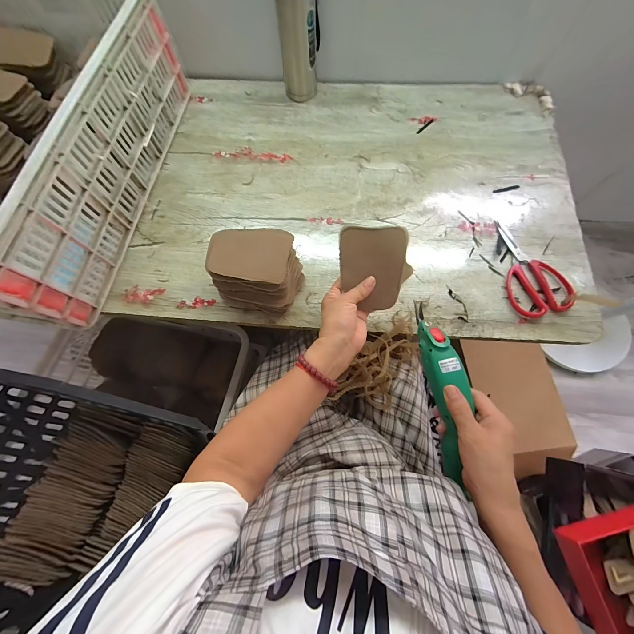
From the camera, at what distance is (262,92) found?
673 mm

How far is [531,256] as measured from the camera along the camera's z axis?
50.8 centimetres

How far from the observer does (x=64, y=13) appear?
22.12 inches

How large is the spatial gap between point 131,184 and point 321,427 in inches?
22.21

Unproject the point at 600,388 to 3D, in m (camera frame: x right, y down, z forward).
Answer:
(0.953, 0.240, 0.931)

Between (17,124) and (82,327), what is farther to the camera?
(17,124)

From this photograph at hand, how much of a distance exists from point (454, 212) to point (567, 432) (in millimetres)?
765

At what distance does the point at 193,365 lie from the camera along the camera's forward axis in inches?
27.20

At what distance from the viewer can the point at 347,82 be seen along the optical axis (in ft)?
2.205

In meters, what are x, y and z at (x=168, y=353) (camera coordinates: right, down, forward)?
(-0.392, 0.097, 0.732)

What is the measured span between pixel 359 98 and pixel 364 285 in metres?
0.535

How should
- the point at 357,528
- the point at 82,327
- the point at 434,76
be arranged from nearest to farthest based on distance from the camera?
the point at 357,528 < the point at 82,327 < the point at 434,76

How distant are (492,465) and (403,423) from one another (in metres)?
0.161

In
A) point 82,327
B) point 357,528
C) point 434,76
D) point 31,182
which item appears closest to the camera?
point 357,528

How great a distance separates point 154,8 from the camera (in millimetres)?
514

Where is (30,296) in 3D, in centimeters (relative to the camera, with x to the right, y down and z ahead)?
(-39.0, -2.8, 37.7)

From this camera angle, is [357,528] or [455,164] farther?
[455,164]

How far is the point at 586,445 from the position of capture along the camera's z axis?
2.894ft

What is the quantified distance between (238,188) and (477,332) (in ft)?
1.742

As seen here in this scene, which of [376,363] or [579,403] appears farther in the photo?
[579,403]

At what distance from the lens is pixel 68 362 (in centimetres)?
81.8

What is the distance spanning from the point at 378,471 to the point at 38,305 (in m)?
0.496

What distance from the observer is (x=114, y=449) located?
563 mm
